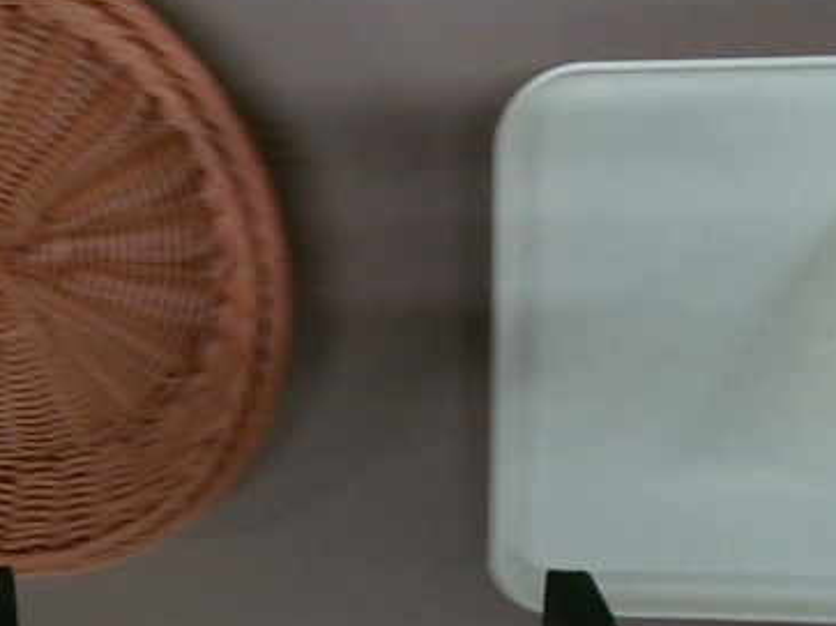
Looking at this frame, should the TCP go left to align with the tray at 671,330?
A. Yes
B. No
B.
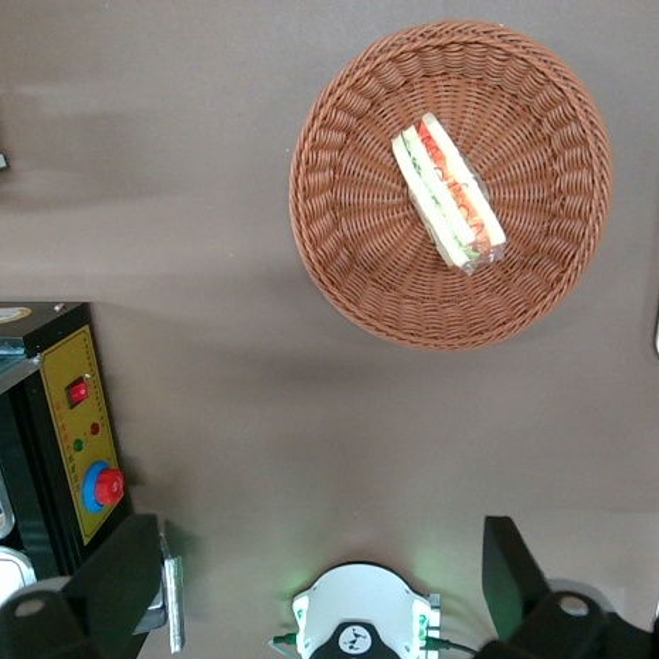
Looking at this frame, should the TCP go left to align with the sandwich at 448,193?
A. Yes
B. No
B.
